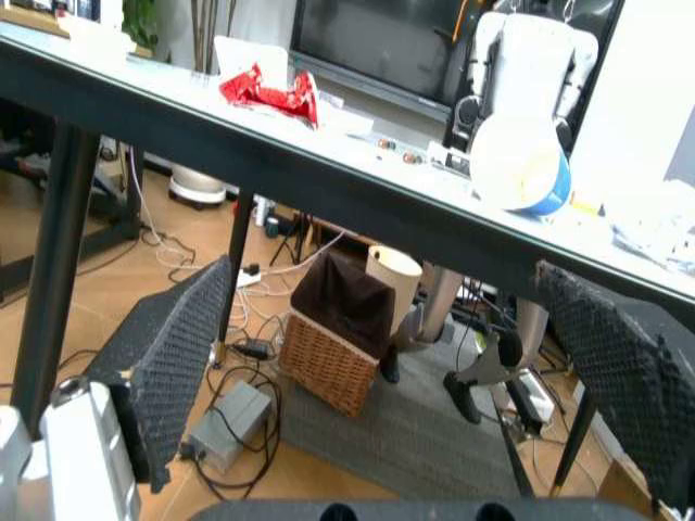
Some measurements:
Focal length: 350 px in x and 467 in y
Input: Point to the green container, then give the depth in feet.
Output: Can't see any green container.
